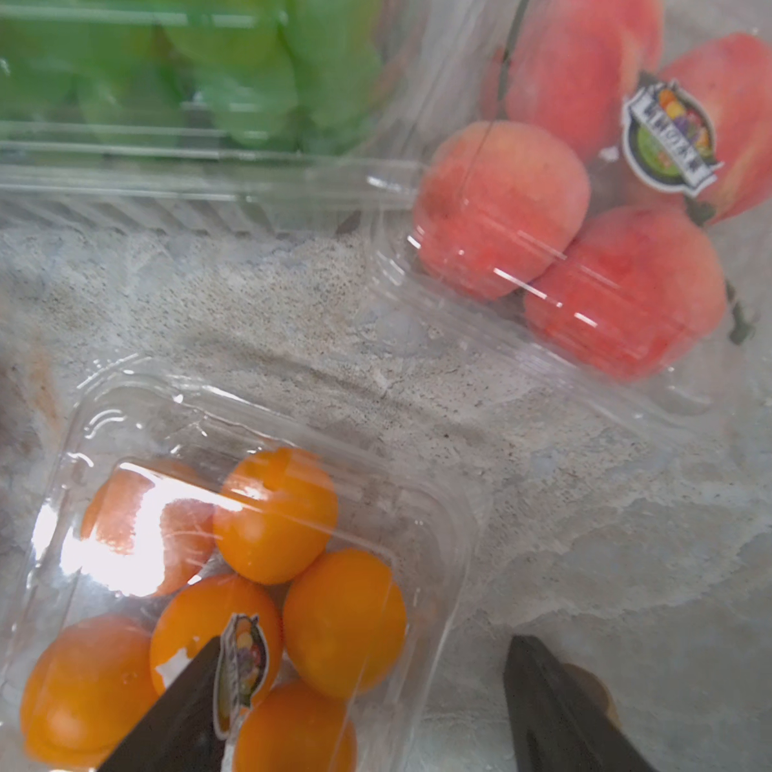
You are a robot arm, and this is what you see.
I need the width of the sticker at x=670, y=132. 2.7 cm.
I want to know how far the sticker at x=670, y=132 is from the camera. 10.2 cm.
